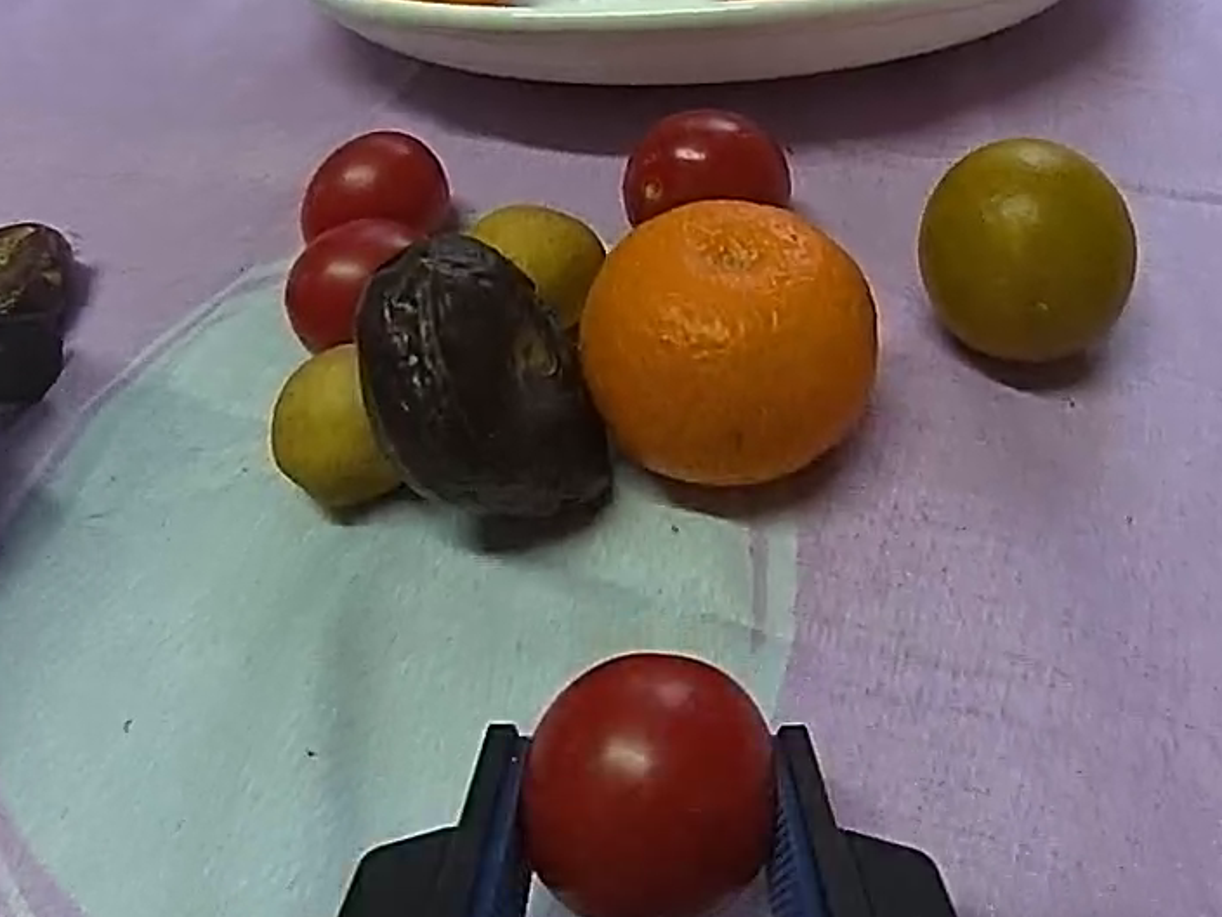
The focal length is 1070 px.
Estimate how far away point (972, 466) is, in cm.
16.7
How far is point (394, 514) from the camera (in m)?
0.177
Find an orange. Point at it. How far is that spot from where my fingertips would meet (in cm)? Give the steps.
Where the fingertips would meet: at (657, 783), depth ≈ 12.9 cm
Orange: at (726, 336), depth ≈ 14.8 cm
Ahead = object depth - fingertip depth = 14.8 - 12.9 = 1.9 cm
Right of the fingertips ≈ 1.0 cm
Down from the fingertips ≈ -5.8 cm
Straight-line distance = √(ahead² + right² + down²) = √(1.9² + 1.0² + (-5.8)²) = 6.2 cm
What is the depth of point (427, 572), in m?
0.169
